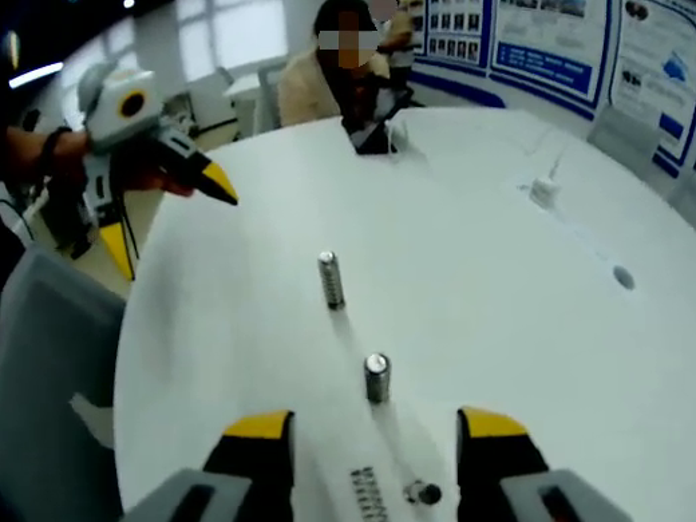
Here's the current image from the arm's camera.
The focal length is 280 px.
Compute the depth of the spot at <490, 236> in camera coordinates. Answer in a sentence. The spot at <490, 236> has a depth from the camera of 11.6 in.
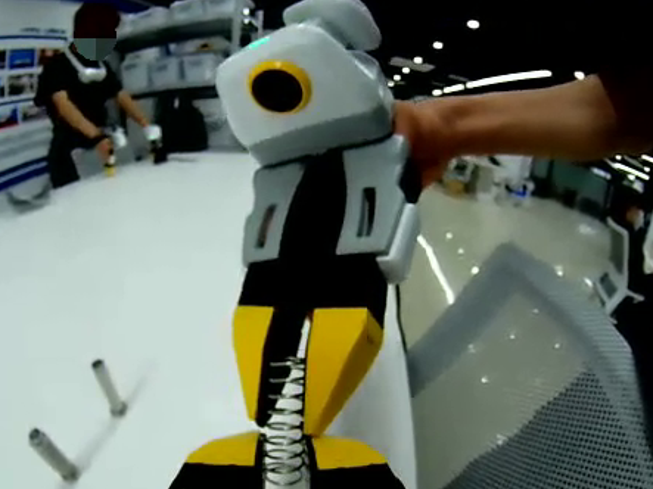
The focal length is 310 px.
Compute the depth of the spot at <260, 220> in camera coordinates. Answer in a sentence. The spot at <260, 220> has a depth from the camera of 5.9 in.
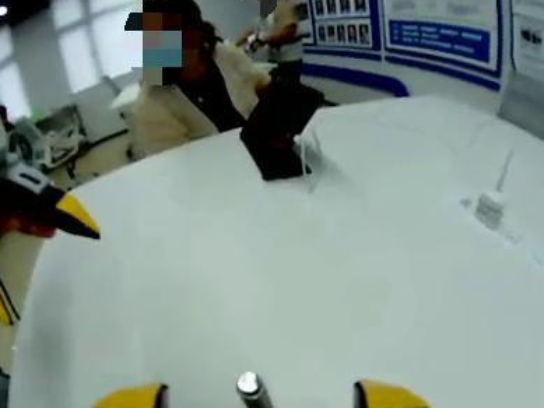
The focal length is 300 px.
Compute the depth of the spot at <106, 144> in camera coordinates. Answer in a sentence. The spot at <106, 144> has a depth from the camera of 146.3 in.
